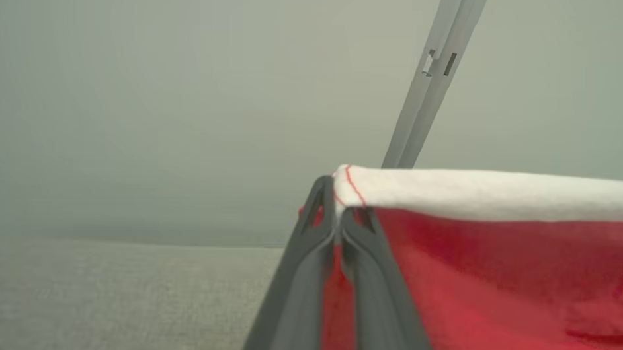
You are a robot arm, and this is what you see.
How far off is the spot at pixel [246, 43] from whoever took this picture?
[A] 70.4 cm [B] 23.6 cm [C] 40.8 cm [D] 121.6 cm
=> C
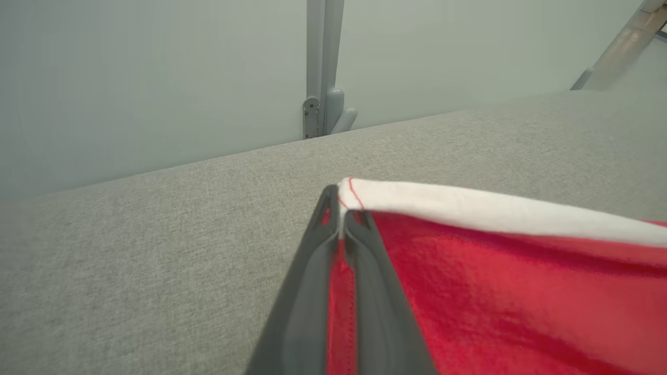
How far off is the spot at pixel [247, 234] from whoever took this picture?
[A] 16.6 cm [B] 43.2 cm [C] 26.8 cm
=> A
